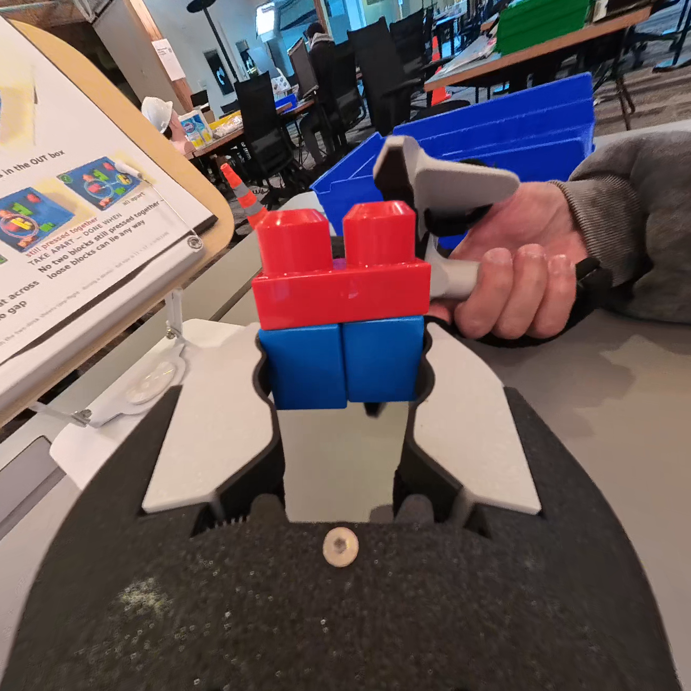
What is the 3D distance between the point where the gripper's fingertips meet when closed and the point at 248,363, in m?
0.057

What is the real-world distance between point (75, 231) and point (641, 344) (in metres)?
0.432

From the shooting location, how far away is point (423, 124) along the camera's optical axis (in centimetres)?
43.6

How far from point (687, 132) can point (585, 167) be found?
4.4 centimetres

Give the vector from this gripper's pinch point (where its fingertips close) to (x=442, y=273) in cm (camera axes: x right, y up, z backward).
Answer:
(6.0, 3.4, -3.3)

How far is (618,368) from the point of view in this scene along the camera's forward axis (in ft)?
0.652

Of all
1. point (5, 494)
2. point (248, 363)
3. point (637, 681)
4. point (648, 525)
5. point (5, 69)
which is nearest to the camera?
point (637, 681)

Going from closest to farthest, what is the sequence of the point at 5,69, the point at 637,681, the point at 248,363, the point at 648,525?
the point at 637,681 → the point at 248,363 → the point at 648,525 → the point at 5,69

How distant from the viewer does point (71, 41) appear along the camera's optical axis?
4.915 m

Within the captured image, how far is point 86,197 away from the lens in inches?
9.39

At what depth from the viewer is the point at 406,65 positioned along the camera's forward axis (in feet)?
11.629

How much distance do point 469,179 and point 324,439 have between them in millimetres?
197

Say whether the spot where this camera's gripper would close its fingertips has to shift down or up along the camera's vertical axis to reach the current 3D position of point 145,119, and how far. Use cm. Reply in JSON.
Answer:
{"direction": "up", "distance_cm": 21.0}

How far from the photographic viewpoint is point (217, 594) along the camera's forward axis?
4.4cm

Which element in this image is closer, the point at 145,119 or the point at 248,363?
the point at 248,363

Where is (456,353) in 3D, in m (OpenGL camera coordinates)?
(0.040, -0.003, -0.103)

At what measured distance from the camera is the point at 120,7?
15.412 feet

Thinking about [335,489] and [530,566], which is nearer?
[530,566]

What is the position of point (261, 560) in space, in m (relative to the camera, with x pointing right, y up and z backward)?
(-0.014, -0.035, -0.047)

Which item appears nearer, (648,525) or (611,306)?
(648,525)

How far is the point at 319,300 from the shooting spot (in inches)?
3.94

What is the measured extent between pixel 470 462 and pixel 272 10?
4646 millimetres

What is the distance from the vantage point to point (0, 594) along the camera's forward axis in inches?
9.04

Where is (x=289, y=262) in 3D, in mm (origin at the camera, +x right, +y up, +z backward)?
(-18, 27, -95)

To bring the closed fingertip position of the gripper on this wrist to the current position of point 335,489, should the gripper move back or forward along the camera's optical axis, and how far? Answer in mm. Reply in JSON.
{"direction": "forward", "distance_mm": 60}

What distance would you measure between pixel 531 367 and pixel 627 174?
0.132 m

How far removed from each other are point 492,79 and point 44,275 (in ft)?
5.767
